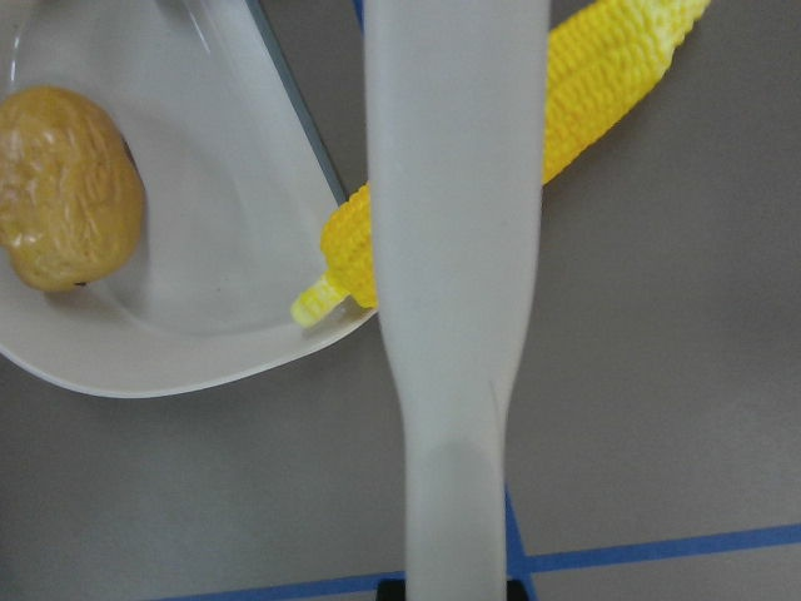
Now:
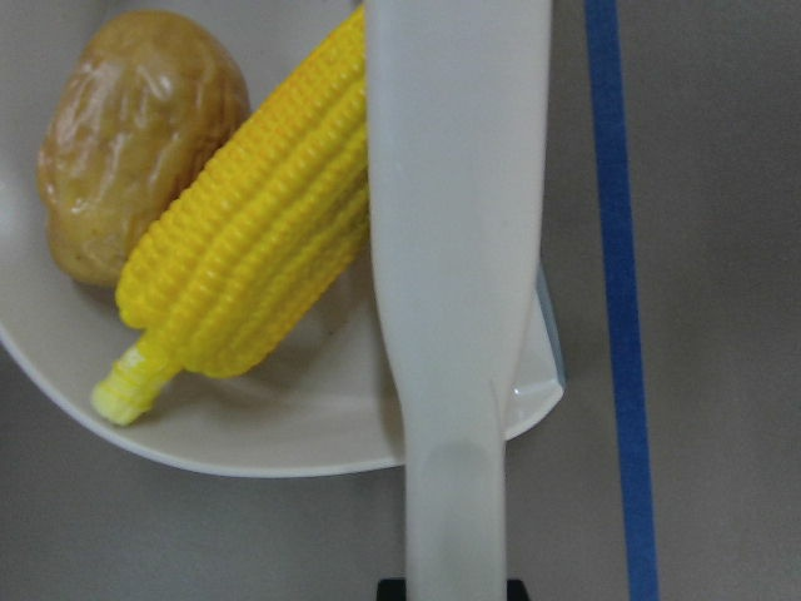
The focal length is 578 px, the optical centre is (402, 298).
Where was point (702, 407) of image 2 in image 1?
hidden
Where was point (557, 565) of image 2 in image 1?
hidden
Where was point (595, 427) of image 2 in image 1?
hidden
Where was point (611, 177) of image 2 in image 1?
hidden
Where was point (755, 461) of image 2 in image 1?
hidden
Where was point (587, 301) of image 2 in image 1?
hidden
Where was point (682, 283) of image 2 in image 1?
hidden
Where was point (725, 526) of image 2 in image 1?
hidden
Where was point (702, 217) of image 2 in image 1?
hidden
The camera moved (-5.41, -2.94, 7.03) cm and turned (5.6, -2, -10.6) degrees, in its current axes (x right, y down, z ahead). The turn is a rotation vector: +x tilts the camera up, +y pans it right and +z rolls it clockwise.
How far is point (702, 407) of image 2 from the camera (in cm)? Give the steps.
Match in image 1: hidden, so can't triangulate
Depth: about 19.4 cm
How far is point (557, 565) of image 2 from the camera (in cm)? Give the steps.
Match in image 1: hidden, so can't triangulate
Depth: about 21.4 cm
